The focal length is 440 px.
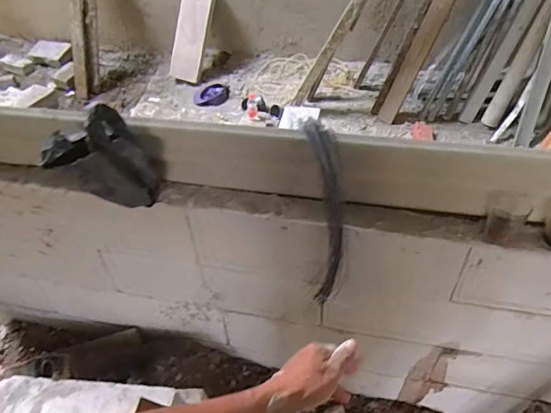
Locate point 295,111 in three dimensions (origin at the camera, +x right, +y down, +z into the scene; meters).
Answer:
(0.119, -0.564, 2.619)

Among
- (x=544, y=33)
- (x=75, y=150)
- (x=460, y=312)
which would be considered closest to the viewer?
(x=75, y=150)

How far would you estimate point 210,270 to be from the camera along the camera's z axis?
45.21 inches

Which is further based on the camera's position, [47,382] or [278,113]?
[278,113]

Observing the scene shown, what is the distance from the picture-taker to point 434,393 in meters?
1.320

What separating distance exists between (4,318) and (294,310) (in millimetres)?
1187

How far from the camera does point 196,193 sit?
3.341ft

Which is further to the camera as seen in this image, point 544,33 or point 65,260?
point 544,33

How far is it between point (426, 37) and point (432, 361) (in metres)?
1.744

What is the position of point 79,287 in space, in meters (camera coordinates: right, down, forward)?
(-0.605, 0.251, 1.365)

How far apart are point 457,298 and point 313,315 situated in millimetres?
367

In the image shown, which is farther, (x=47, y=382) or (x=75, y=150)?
(x=47, y=382)

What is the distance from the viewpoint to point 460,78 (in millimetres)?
2544

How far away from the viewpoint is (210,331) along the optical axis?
1.352 metres

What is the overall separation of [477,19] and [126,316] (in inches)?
91.89

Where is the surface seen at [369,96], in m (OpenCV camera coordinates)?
(0.596, -0.700, 2.802)

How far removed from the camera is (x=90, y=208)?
1080 mm

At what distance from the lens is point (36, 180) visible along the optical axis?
110.6 centimetres

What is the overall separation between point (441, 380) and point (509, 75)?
1.854 meters

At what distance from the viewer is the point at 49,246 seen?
1.227 metres

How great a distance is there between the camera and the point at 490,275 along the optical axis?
92.1 centimetres

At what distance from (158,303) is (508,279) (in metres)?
0.933

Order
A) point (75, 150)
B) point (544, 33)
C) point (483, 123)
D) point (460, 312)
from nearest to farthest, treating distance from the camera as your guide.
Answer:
point (75, 150) < point (460, 312) < point (544, 33) < point (483, 123)
